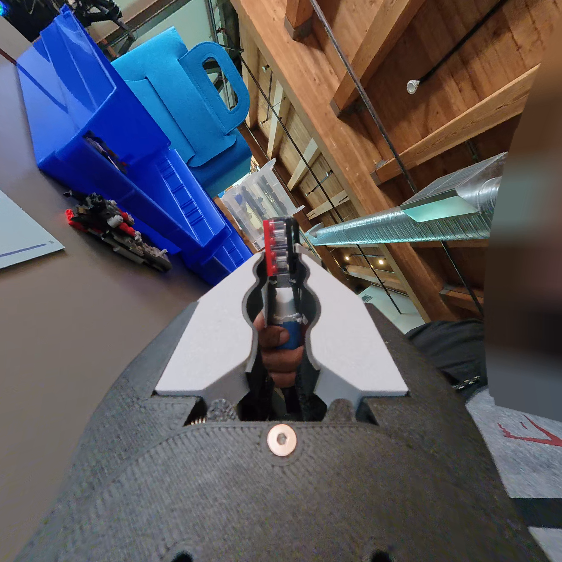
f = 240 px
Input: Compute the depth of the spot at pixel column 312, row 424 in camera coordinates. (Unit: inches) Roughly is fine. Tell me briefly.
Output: Depth: 2 inches.
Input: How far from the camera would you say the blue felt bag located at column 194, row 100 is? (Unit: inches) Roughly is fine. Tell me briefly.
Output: 22 inches, roughly.
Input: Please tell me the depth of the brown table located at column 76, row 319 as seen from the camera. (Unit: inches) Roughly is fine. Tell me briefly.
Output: I'd estimate 6 inches.
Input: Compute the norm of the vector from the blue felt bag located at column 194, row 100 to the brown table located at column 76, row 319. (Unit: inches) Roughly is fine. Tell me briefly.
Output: About 24 inches.
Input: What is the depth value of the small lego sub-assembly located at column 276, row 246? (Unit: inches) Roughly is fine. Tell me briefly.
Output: Roughly 5 inches from the viewpoint.
